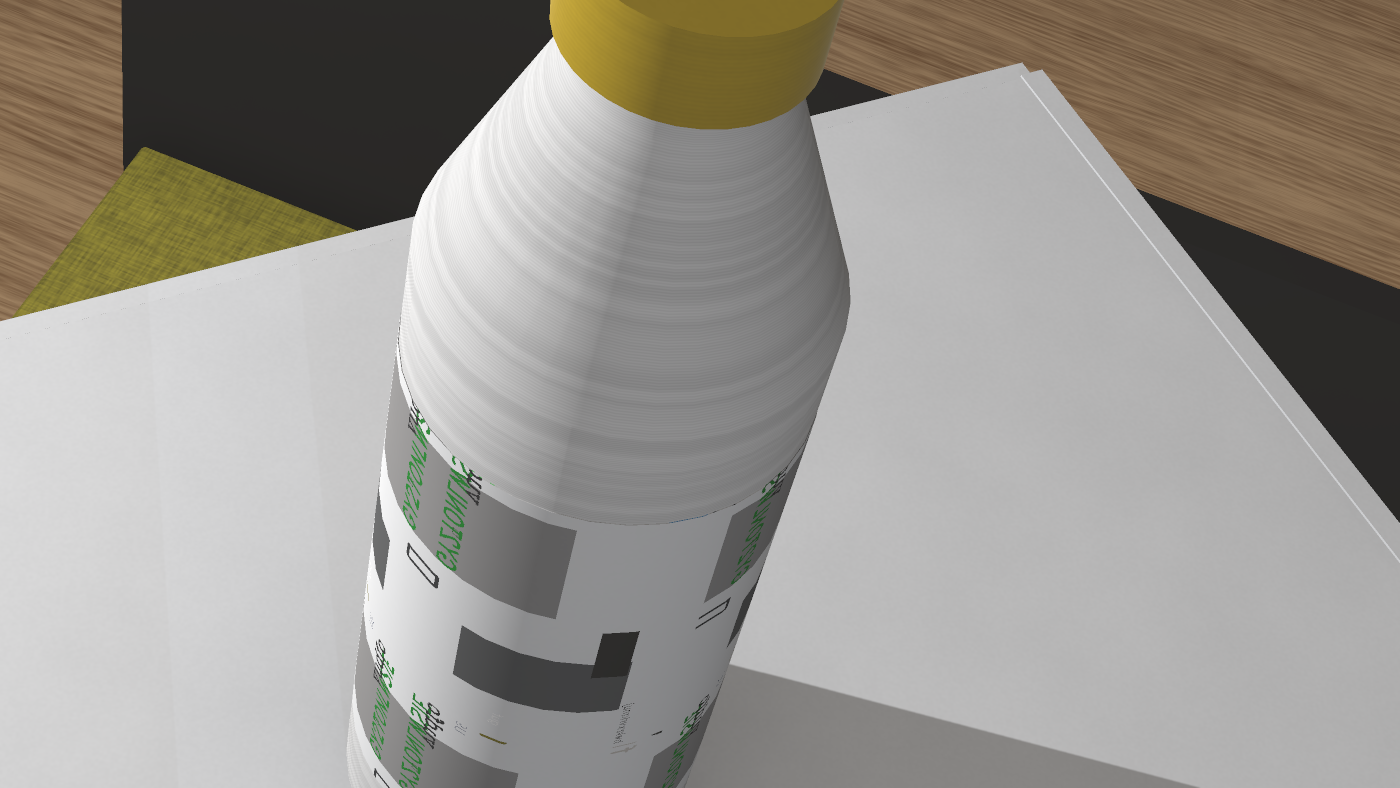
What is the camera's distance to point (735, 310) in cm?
26.2

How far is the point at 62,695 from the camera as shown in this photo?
1.193ft

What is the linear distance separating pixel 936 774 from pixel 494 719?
0.096m

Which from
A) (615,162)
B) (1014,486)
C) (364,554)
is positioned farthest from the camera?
(1014,486)

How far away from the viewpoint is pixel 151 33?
1.098m

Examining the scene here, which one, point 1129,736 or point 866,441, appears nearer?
point 1129,736

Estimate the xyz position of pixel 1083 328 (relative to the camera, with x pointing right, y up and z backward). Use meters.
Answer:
(0.073, 0.012, -0.451)

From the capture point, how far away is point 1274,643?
0.412 metres

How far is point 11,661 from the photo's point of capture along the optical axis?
1.200 feet

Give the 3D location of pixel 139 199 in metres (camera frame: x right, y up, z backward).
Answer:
(-0.267, 0.093, -1.135)

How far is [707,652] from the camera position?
314mm

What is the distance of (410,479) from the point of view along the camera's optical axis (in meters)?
0.294

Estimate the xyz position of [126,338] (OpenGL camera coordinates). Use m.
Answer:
(-0.098, 0.010, -0.408)

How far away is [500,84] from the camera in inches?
41.13

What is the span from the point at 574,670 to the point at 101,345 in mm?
141

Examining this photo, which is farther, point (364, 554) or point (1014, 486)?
point (1014, 486)

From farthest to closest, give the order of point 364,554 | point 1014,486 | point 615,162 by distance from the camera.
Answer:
point 1014,486 > point 364,554 > point 615,162

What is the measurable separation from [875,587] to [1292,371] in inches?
25.31

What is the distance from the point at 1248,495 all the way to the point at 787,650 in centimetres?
9.7

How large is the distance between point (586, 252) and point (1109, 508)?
0.628 feet

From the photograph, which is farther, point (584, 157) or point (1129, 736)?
point (1129, 736)

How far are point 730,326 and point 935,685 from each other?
14.7 cm

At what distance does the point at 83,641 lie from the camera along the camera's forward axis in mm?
370
